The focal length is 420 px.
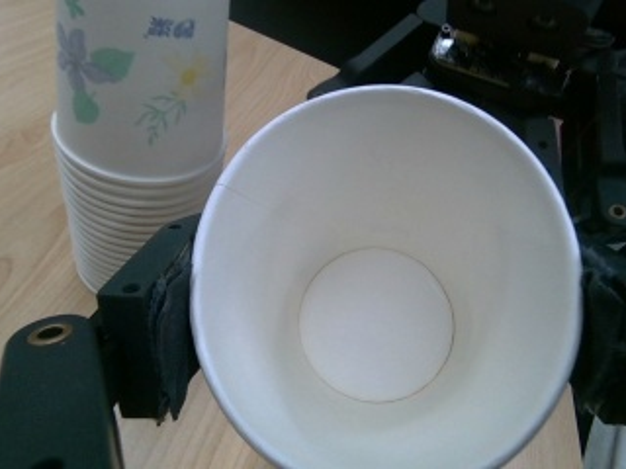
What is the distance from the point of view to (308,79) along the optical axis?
46.0 centimetres

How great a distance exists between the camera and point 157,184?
171 mm

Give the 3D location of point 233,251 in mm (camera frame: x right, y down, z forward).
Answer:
(-16, 3, 89)

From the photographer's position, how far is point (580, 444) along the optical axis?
0.26 metres

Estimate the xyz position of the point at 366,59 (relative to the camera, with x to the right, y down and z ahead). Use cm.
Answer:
(2.1, -6.8, 16.3)

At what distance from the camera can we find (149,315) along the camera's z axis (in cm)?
6.8

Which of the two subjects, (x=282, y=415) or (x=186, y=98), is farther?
(x=186, y=98)

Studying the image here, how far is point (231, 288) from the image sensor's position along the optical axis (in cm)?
8.9

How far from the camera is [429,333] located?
10.6 centimetres

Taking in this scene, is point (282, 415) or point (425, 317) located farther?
point (425, 317)

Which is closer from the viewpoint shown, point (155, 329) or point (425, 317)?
point (155, 329)

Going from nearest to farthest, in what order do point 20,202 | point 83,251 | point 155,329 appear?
point 155,329 → point 83,251 → point 20,202

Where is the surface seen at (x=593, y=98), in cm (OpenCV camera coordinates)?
(9.9, -4.8, 14.7)

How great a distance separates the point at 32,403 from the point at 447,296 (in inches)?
3.42

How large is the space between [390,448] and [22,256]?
9.26 inches

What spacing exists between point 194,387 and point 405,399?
5.77 inches

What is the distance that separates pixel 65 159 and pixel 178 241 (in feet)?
0.39

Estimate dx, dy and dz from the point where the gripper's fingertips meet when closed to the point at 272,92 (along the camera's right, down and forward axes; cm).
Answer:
(-5.2, -14.7, 30.9)

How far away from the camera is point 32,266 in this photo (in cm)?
23.2

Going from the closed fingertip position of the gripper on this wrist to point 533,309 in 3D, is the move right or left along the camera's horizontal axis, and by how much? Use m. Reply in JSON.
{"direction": "right", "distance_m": 0.032}

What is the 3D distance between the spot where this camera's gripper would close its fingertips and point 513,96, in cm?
8.7

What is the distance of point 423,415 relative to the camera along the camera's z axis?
88mm

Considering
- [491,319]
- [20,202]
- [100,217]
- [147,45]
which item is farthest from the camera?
[20,202]

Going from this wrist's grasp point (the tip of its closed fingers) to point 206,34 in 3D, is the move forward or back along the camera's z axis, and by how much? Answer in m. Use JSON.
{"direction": "forward", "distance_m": 0.032}

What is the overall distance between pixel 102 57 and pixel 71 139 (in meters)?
0.04

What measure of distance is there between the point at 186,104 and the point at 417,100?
3.93 inches

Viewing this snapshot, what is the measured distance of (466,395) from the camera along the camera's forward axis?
0.282 ft
